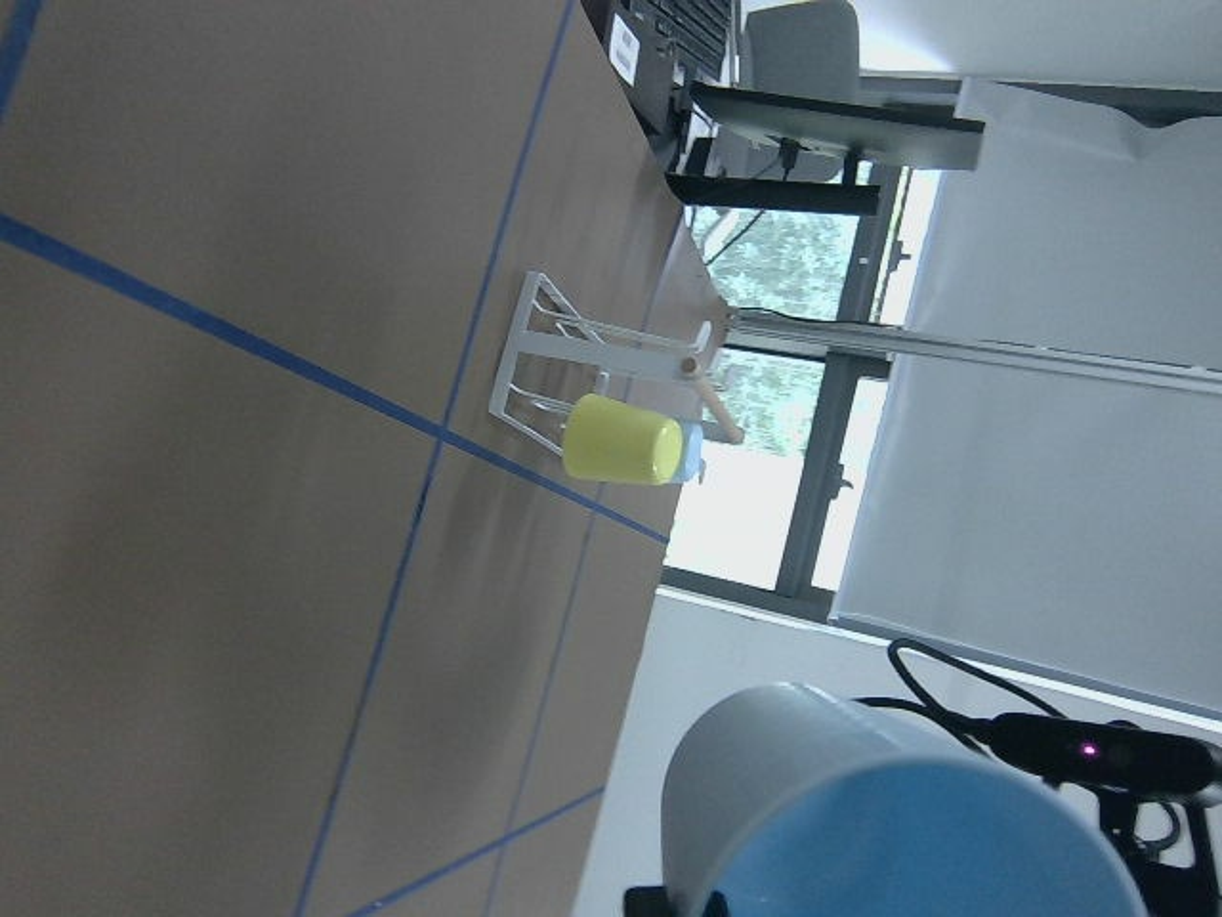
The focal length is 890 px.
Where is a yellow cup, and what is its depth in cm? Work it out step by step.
Pixel: (617, 444)
Opposite edges: (611, 482), (633, 405)
Span in the image = √((633 − 611)² + (482 − 405)²) = 80 px
Real span ≈ 7.5 cm
Distance = focal length × real span ÷ span in the image = 890 × 7.5 ÷ 80 = 83.4 cm
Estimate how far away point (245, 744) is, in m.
0.614
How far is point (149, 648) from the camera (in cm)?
50.2
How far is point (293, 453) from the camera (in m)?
0.589
